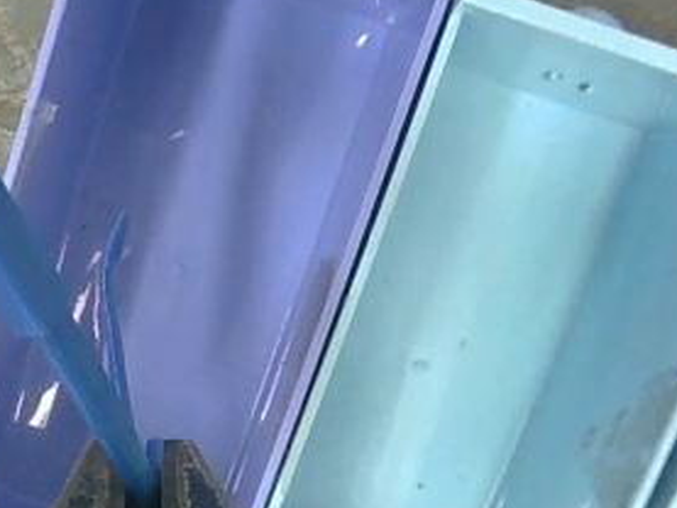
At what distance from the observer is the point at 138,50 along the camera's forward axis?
0.256 m

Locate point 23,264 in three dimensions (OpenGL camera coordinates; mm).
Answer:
(-32, -1, -94)

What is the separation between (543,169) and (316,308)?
0.083 meters

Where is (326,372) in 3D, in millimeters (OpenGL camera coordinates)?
(-3, -25, -200)

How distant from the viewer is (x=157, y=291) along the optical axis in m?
0.263

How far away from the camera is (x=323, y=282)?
0.225 meters

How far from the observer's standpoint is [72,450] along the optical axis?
0.265m

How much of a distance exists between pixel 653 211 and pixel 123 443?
6.92 inches

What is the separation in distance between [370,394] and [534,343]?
0.153 ft

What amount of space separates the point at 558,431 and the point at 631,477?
4.2 cm

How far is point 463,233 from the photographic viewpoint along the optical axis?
10.64 inches

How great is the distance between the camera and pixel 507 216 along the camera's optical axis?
0.271 metres

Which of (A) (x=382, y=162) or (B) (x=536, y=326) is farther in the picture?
(B) (x=536, y=326)

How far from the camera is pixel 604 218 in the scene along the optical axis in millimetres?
272

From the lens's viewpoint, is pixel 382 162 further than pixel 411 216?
No

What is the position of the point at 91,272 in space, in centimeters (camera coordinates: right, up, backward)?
(-6.8, -0.5, -25.9)

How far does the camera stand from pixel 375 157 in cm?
20.2

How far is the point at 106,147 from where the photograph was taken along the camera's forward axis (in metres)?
0.256

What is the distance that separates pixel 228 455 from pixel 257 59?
0.110 m
